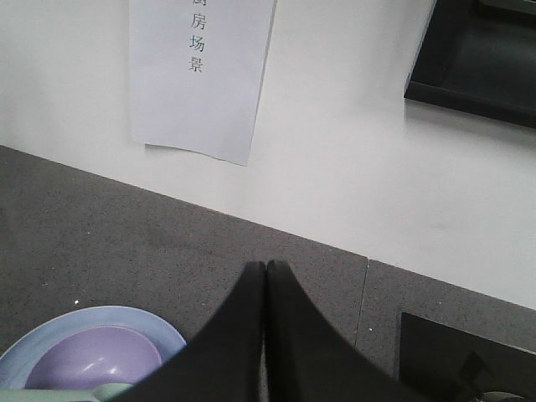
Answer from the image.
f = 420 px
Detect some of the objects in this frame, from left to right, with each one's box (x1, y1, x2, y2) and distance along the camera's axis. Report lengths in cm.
1. light blue plate: [0, 306, 186, 389], 46.6 cm
2. purple bowl: [25, 326, 162, 389], 47.6 cm
3. white paper sign: [130, 0, 274, 165], 64.6 cm
4. black range hood: [405, 0, 536, 128], 48.5 cm

